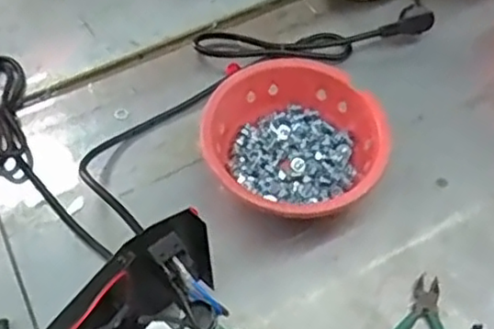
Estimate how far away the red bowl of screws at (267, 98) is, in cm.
65.8
